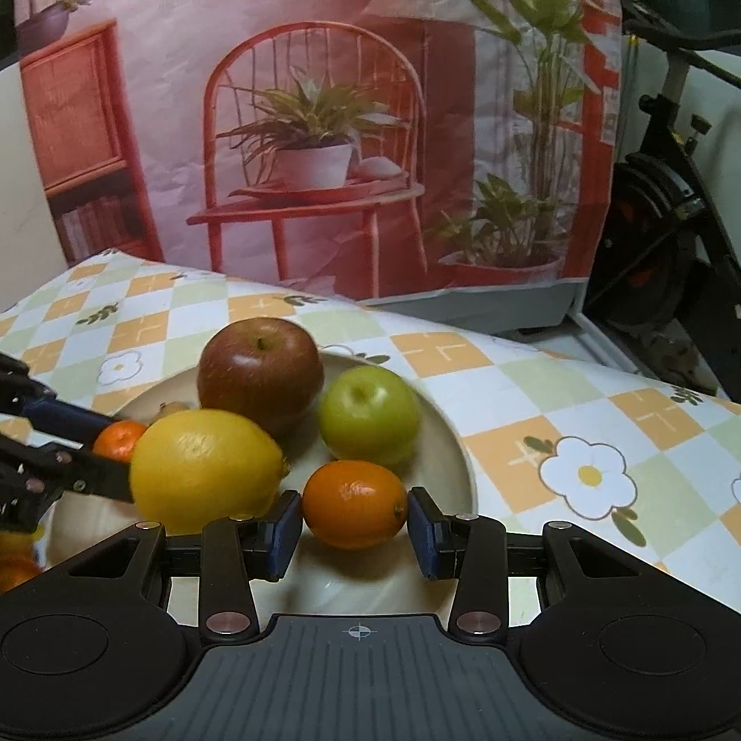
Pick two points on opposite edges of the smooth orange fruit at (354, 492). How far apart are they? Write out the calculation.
Real size: about 3.0 cm
Endpoints: (354, 460), (354, 550)
Size in the image = 550 - 460 = 90 px
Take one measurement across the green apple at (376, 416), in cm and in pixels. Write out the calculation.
Real size: about 4.7 cm
Endpoints: (318, 403), (420, 426)
Size in the image = sqrt((420 - 318)^2 + (426 - 403)^2) = 105 px
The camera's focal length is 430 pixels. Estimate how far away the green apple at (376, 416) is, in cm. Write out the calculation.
Distance from the camera = focal length * real size / size in the image = 430 * 4.7 / 105 = 19.2 cm
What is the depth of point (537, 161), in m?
0.77
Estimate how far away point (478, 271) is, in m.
0.93
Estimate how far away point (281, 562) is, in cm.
10.0
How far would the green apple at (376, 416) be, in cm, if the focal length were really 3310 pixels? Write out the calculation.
Distance from the camera = focal length * real size / size in the image = 3310 * 4.7 / 105 = 148.2 cm
